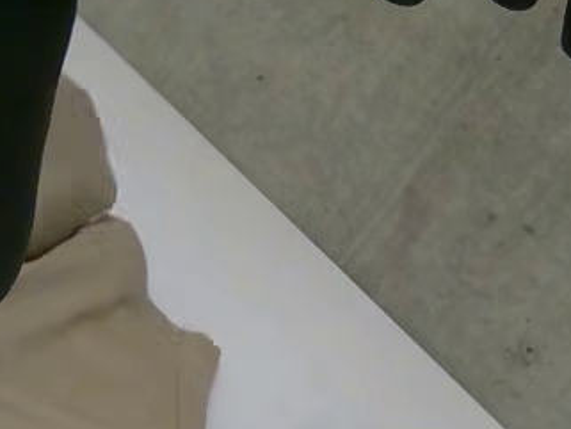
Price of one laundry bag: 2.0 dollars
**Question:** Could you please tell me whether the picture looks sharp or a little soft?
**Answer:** The picture looks a little soft, with fine details slightly blurred.

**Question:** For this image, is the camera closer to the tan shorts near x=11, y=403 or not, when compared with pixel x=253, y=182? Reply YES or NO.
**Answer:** YES

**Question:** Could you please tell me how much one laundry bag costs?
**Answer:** One laundry bag costs 2.0 dollars.

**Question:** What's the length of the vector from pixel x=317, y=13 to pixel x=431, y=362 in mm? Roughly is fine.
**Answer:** They're about 392 millimeters apart.

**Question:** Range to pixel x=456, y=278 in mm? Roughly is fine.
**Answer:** Maybe 698 millimeters.

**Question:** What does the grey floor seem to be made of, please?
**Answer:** Concrete, by the look of it

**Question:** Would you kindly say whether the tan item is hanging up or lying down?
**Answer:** The tan item is lying down on the white surface.

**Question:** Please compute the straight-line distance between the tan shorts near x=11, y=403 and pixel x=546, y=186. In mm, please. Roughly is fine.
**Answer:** approx 494 millimeters

